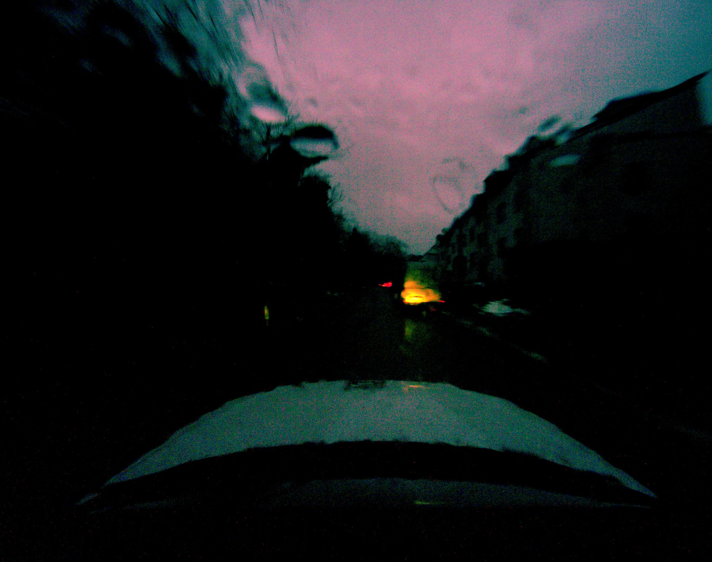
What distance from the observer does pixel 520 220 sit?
59.9 feet

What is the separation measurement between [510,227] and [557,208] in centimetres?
332

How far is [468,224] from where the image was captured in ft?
98.7

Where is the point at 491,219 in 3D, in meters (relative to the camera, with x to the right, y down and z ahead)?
(11.52, -5.24, 23.56)

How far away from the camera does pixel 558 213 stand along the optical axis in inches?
657

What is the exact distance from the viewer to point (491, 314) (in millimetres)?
11851

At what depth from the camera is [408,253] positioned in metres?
13.0

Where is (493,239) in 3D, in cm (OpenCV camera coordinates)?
(1146, -343, 2300)

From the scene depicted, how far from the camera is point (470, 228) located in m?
30.5

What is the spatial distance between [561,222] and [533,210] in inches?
70.3

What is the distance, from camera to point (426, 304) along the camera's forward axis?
42.0ft

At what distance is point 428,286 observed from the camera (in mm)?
12909

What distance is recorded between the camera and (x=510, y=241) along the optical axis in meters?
19.7

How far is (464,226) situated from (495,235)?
9.69 metres

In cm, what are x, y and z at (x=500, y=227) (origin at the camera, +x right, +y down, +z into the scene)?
(1128, -412, 2148)
